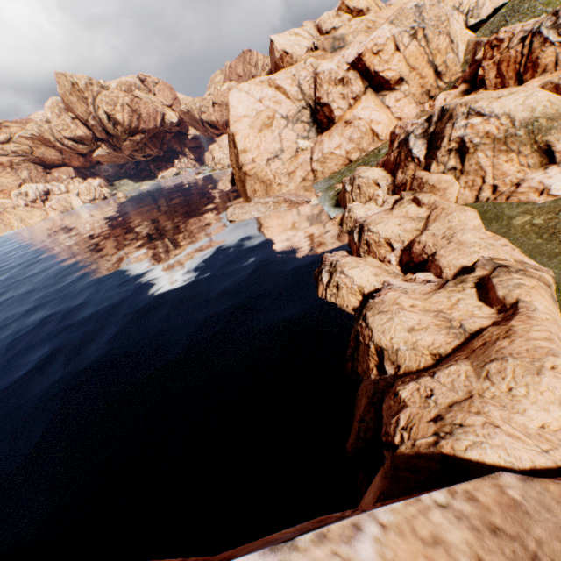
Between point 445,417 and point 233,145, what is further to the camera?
point 233,145

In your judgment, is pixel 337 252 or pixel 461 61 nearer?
pixel 337 252

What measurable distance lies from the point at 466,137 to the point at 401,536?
26.5 metres

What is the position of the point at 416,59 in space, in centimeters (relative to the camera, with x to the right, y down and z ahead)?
(2404, -3903, 4947)

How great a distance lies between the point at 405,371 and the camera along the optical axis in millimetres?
9984

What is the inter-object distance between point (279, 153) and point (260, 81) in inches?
589

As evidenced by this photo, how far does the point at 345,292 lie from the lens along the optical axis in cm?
1928

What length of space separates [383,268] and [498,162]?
38.5 feet

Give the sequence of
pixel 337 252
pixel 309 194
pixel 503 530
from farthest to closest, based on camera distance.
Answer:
pixel 309 194
pixel 337 252
pixel 503 530

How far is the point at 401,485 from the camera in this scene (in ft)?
20.7

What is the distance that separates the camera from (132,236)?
52.5m

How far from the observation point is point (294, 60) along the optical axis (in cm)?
6053

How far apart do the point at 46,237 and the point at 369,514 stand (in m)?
96.2

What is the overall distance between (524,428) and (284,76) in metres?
66.9

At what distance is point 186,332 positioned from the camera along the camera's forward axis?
21.4 m

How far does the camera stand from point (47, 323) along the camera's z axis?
29.0 metres

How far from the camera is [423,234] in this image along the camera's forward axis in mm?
18359

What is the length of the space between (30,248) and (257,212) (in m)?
62.2

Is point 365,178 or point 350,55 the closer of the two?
point 365,178

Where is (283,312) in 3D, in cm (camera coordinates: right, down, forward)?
(22, 234, 2048)

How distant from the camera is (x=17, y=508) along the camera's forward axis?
12773mm

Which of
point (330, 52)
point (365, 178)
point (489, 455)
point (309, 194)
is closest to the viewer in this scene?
point (489, 455)

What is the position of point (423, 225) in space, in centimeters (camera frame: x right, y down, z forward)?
(1047, -400, 2050)
